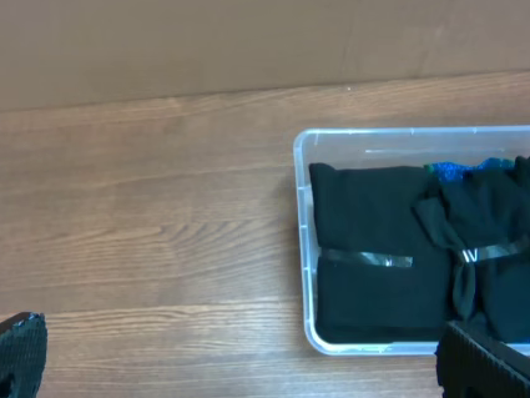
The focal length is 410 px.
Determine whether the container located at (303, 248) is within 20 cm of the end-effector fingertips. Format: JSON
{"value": false}
